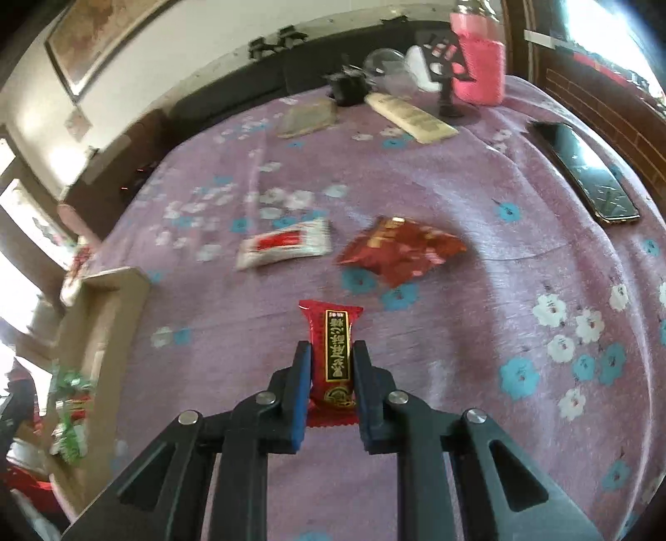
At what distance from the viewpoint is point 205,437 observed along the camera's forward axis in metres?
0.06

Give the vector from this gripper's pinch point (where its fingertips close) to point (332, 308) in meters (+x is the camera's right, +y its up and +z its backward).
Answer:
(-0.001, 0.022, -0.004)

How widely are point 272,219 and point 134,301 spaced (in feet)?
0.56

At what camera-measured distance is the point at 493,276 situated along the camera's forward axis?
13.5 centimetres

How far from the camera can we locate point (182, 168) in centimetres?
41.7

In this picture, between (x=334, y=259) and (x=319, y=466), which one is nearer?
(x=319, y=466)

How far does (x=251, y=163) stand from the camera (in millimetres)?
306

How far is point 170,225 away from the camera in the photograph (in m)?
0.29

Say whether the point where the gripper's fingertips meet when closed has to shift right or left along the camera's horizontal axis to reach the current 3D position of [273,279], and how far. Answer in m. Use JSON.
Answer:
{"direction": "left", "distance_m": 0.045}

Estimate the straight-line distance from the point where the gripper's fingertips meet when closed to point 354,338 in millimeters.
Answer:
22

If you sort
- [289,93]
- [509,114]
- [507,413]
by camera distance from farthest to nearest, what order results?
[289,93] → [509,114] → [507,413]

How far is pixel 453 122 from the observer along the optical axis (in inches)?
9.55

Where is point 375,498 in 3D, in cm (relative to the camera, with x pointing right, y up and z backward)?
(2.2, -11.0, -9.4)

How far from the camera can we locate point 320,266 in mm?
180

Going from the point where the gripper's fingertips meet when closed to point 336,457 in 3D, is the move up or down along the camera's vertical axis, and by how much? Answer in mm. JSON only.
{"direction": "down", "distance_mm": 56}

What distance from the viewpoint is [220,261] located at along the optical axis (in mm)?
216

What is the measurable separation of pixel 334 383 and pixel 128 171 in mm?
1605

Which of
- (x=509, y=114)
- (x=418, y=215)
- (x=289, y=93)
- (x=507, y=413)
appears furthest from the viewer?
(x=289, y=93)

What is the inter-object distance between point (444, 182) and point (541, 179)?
0.10 meters

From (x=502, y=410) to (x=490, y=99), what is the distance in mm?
375

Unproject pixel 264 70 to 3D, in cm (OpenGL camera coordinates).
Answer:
(-34.9, 110.1, -95.6)

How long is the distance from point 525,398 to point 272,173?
307 millimetres

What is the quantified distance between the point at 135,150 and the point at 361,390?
1.72 metres

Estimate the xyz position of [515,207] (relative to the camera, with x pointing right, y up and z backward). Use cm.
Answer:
(14.3, 5.8, -15.7)

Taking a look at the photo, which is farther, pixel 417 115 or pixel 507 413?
pixel 417 115

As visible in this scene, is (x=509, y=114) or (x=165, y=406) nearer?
(x=165, y=406)

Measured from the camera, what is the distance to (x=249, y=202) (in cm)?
24.9
